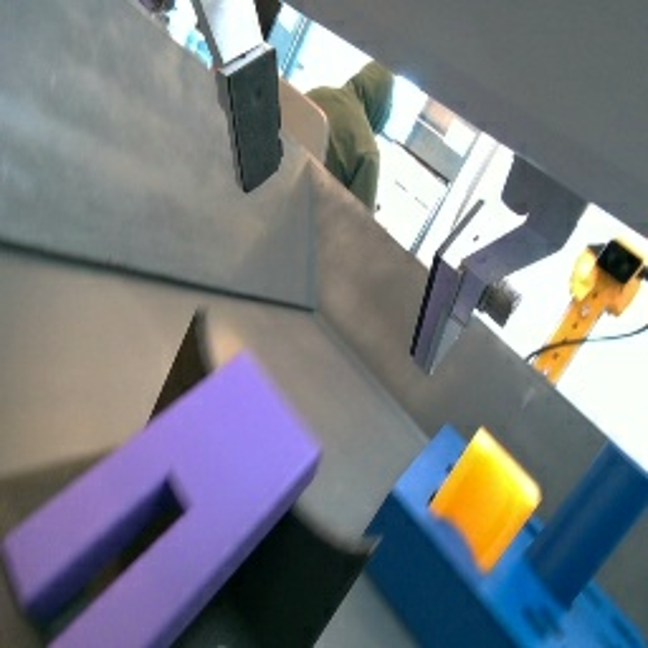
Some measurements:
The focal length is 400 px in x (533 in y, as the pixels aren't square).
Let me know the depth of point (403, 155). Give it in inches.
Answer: 100.4 in
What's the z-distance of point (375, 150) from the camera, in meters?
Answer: 1.597 m
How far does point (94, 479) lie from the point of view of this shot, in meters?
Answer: 0.142 m
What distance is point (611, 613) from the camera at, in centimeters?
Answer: 36.3 cm
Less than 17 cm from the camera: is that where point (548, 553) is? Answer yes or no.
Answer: no
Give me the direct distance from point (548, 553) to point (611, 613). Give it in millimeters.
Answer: 123 mm
